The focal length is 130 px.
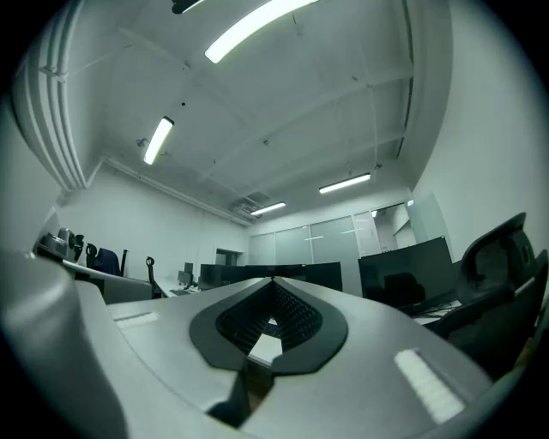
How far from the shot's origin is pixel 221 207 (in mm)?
4252

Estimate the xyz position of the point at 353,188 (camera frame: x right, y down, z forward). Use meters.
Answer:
(2.145, -0.749, 3.167)

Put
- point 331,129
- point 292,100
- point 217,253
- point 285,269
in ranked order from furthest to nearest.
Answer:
point 217,253 → point 331,129 → point 292,100 → point 285,269

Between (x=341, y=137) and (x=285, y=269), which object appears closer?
(x=285, y=269)

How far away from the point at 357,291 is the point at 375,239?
4.129ft

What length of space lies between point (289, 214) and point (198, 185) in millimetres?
2982

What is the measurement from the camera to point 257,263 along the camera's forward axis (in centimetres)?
420.7

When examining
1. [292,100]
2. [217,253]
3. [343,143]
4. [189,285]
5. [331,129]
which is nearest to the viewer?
[292,100]

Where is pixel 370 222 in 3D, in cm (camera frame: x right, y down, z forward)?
(228.1, 16.1, 269.7)

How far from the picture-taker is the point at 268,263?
3976mm

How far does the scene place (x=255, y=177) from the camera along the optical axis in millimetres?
3588

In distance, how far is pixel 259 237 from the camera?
453.3 centimetres

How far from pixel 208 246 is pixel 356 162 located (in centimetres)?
481.1

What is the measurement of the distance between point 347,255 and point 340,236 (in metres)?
0.49

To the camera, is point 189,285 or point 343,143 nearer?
point 189,285

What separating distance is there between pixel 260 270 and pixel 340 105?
2778mm

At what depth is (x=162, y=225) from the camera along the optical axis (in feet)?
8.64

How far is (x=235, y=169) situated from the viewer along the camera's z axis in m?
3.25

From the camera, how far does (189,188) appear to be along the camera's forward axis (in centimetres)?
340.2

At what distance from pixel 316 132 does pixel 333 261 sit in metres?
2.91

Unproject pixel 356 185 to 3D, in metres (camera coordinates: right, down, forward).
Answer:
(2.221, -0.821, 3.147)

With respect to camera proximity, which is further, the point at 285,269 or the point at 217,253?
the point at 217,253

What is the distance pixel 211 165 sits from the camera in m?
2.87
